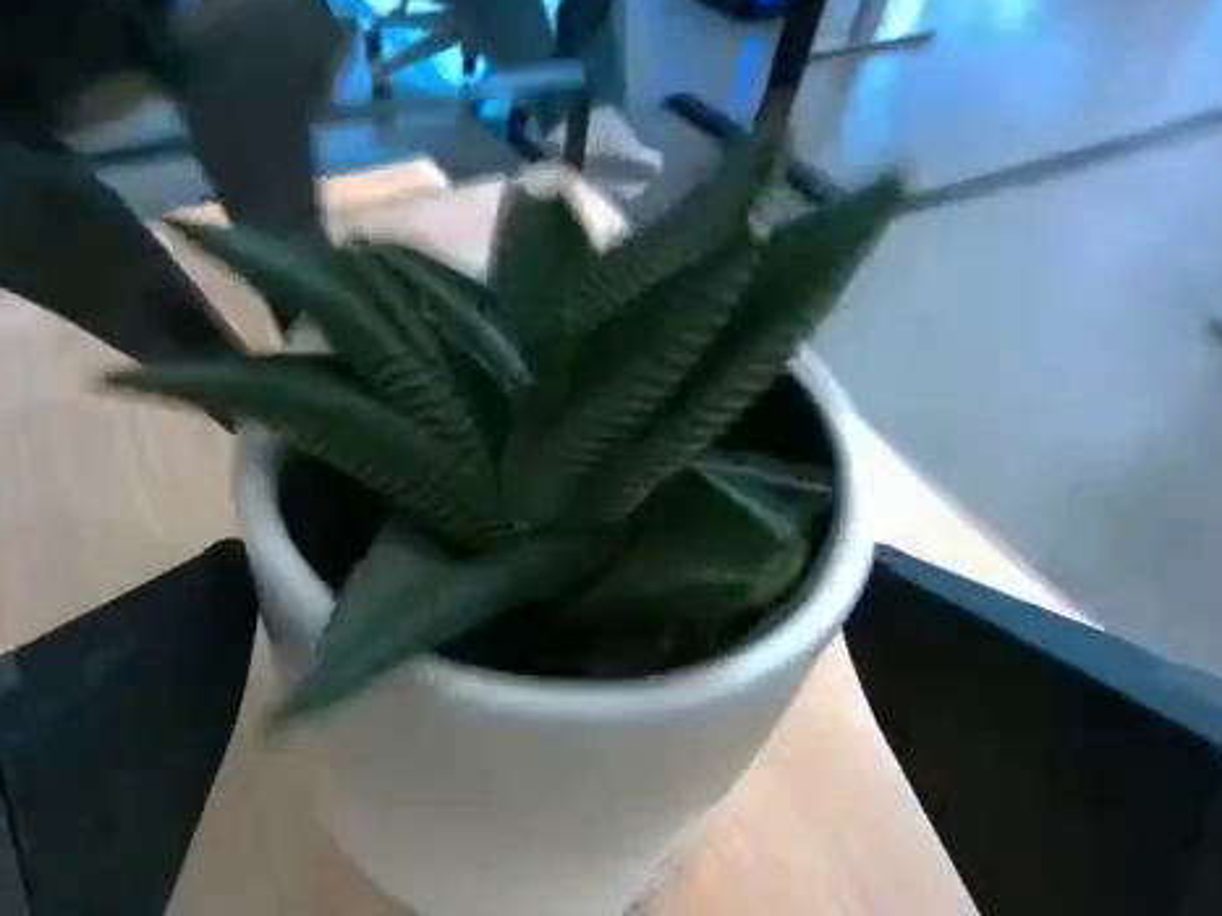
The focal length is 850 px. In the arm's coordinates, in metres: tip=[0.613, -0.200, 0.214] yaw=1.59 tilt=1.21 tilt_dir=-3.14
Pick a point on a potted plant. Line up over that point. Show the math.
Potted plant: at (537, 563)
Spot straight below the gripper: (575, 589)
Error right in the image: about -0.006 m
Error up in the image: about -0.014 m, after correcting for the viewing angle (in raw pixels, the point is above the landing spot)
Image right, in the arm's axes = (cos(yaw), sin(yaw)) = (cos(1.59), sin(1.59)) = (-0.019, 1.000)
Image up, in the arm's axes = (-sin(yaw), cos(yaw)) = (-1.000, -0.019)
Move = error right * image right + error up * image up = -0.006 * (-0.019, 1.000) + (-0.014) * (-1.000, -0.019) = (0.014, -0.006) m
New position = tip + move = (0.613, -0.200) + (0.014, -0.006) = (0.627, -0.206) m
Distance to move = sqrt(0.014^2 + (-0.006)^2) = 0.015 m
Lined up before the move (within 0.02 m)? 0.015 < 0.02, so yes
